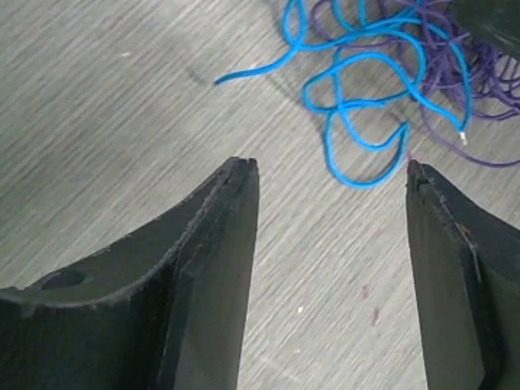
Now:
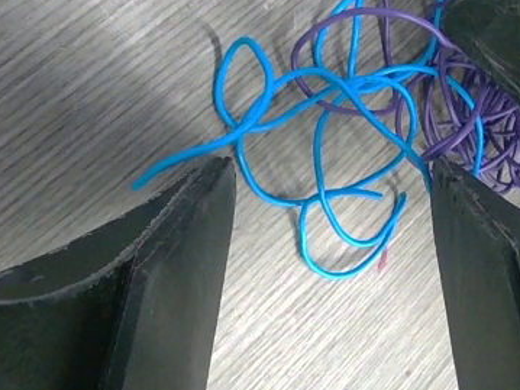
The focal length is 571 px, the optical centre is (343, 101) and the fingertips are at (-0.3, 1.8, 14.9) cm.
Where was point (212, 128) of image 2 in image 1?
[268, 51]
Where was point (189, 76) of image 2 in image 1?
[249, 13]
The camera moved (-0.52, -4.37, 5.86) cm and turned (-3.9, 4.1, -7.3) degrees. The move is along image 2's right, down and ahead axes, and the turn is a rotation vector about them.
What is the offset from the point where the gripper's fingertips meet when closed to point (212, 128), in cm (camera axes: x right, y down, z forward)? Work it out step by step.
Match in image 1: (268, 51)
Lens distortion: small
Without the rotation = (268, 51) rotated by (3.9, -4.1, 7.3) degrees = (235, -1)
Parallax in y = -1 - 128 = -129 px
Pixels from centre = -1 - 101 = -102 px
Depth = (focal length * move down - pixels from centre * move ahead) / parallax = (571 * (-4.37) - (-102) * 5.86) / (-129) = (-2495.27 - (-597.72)) / (-129) = -1897.55 / (-129) = 14.7 cm
Right of the camera = (x - centre x) * depth / focal length = (212 - 343) * 14.7 / 571 = -3.4 cm
Down from the camera = (y - centre y) * depth / focal length = (128 - 101) * 14.7 / 571 = 0.7 cm
Offset = (right, down, depth) - fingertips = (-3.4, 0.7, 14.7) - (-0.3, 1.8, 14.9) = (-3.1, -1.1, -0.2) cm
Between the fingers? maybe
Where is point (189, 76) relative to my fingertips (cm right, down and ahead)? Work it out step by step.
Match in image 1: (249, 13)
Lens distortion: small
Without the rotation = (249, 13) rotated by (3.9, -4.1, 7.3) degrees = (220, -43)
Parallax in y = -43 - 76 = -119 px
Pixels from centre = -43 - 101 = -144 px
Depth = (focal length * move down - pixels from centre * move ahead) / parallax = (571 * (-4.37) - (-144) * 5.86) / (-119) = (-2495.27 - (-843.84)) / (-119) = -1651.43 / (-119) = 13.9 cm
Right of the camera = (x - centre x) * depth / focal length = (189 - 343) * 13.9 / 571 = -3.7 cm
Down from the camera = (y - centre y) * depth / focal length = (76 - 101) * 13.9 / 571 = -0.6 cm
Offset = (right, down, depth) - fingertips = (-3.7, -0.6, 13.9) - (-0.3, 1.8, 14.9) = (-3.4, -2.4, -1.0) cm
Between the fingers? no
